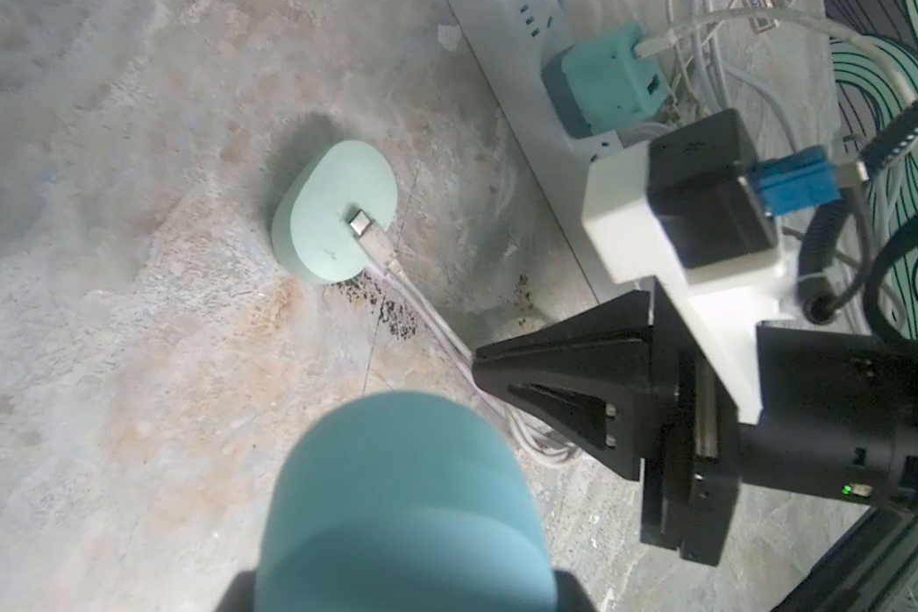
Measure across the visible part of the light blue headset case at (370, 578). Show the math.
Actual size ≈ 3.9 cm
Opposite edges: (258, 564), (557, 602)
Apparent size = sqrt((557 - 258)^2 + (602 - 564)^2) = 301 px
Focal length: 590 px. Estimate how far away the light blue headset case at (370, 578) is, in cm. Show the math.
Distance from the camera = focal length * actual size / apparent size = 590 * 3.9 / 301 = 7.6 cm
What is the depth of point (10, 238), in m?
0.194
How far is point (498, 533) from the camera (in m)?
0.073
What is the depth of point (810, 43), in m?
0.597
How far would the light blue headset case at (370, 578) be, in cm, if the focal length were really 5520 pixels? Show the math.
Distance from the camera = focal length * actual size / apparent size = 5520 * 3.9 / 301 = 71.5 cm
